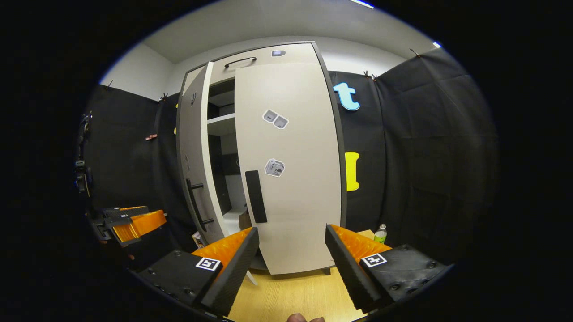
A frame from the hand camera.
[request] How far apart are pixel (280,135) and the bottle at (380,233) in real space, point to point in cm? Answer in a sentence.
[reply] The distance from pixel (280,135) to the bottle at (380,233) is 68.7 cm.
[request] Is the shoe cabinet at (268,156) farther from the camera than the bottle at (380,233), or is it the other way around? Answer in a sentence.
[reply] Between the shoe cabinet at (268,156) and the bottle at (380,233), the more distant from the lens is the bottle.
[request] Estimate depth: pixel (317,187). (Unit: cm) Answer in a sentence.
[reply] In this image, the depth of pixel (317,187) is roughly 36.0 cm.
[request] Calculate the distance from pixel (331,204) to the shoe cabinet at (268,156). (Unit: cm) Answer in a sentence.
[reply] The distance from pixel (331,204) to the shoe cabinet at (268,156) is 21.8 cm.
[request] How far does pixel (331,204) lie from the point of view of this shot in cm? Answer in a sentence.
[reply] The distance from the camera to pixel (331,204) is 36.4 cm.
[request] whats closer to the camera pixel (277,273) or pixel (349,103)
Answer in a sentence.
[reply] Between pixel (277,273) and pixel (349,103), the one that comes first in depth is pixel (277,273).
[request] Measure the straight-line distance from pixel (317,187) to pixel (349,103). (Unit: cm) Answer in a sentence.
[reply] The segment joining pixel (317,187) and pixel (349,103) has a length of 92.1 cm.
